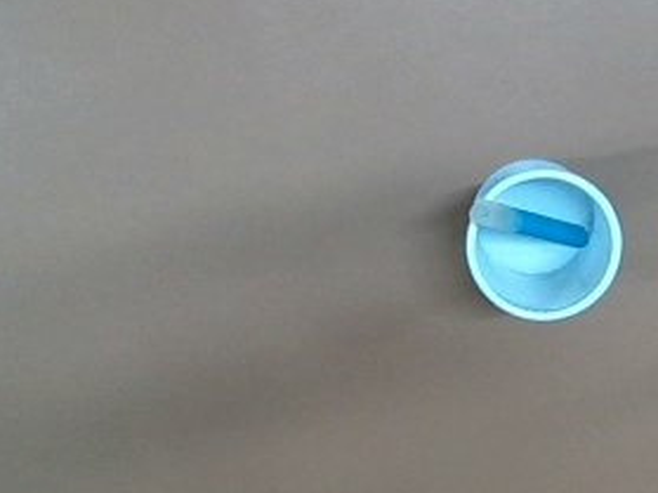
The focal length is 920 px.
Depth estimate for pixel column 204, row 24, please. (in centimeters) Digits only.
61.7
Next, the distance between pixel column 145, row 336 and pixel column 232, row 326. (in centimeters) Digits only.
6.2
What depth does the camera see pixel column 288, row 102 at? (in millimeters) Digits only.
620
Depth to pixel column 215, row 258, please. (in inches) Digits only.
25.7
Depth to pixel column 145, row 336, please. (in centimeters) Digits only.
67.3
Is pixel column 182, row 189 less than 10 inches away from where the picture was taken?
no
